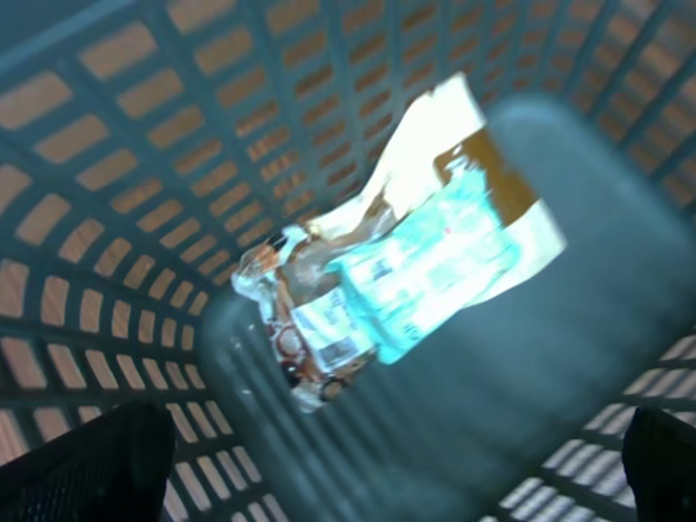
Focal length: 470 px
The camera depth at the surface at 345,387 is 13.2in.
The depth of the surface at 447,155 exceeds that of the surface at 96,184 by 3.9in.
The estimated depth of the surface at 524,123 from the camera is 15.4in.
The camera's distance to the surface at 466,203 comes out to 12.2in.
